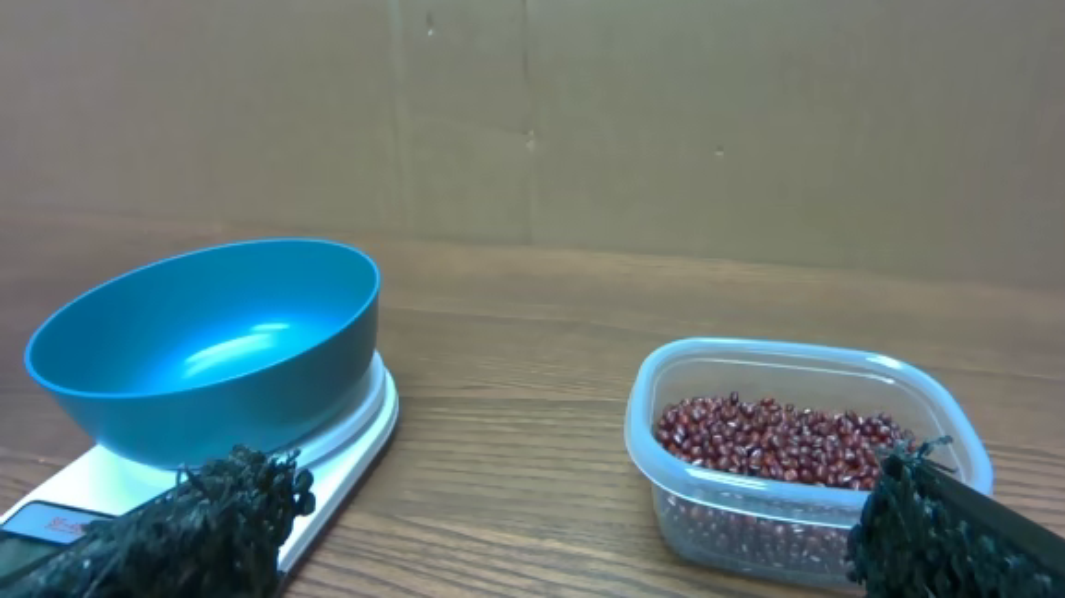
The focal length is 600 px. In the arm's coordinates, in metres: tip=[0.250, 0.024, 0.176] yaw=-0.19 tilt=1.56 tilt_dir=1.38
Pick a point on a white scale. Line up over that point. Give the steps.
White scale: at (104, 484)
Going straight down, the gripper lands: below the picture
Error right in the picture ~ -0.252 m
Error up in the picture ~ 0.160 m
Picture right, in the arm's axes = (cos(yaw), sin(yaw)) = (cos(-0.19), sin(-0.19)) = (0.982, -0.189)
Picture up, in the arm's axes = (-sin(yaw), cos(yaw)) = (0.189, 0.982)
Move = error right * picture right + error up * picture up = -0.252 * (0.982, -0.189) + 0.160 * (0.189, 0.982) = (-0.217, 0.205) m
Goal = tip + move = (0.250, 0.024) + (-0.217, 0.205) = (0.033, 0.229) m
Length of the move = sqrt((-0.217)**2 + 0.205**2) = 0.299 m
Already lined up (within 0.02 m)? 0.299 >= 0.02, so no
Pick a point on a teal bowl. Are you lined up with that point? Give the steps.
Teal bowl: at (203, 357)
Going straight down, the gripper lands: below the picture
Error right in the picture ~ -0.243 m
Error up in the picture ~ 0.246 m
Picture right, in the arm's axes = (cos(yaw), sin(yaw)) = (cos(-0.19), sin(-0.19)) = (0.982, -0.189)
Picture up, in the arm's axes = (-sin(yaw), cos(yaw)) = (0.189, 0.982)
Move = error right * picture right + error up * picture up = -0.243 * (0.982, -0.189) + 0.246 * (0.189, 0.982) = (-0.192, 0.287) m
Goal = tip + move = (0.250, 0.024) + (-0.192, 0.287) = (0.058, 0.311) m
Length of the move = sqrt((-0.192)**2 + 0.287**2) = 0.345 m
Lined up (within 0.02 m)? 0.345 >= 0.02, so no
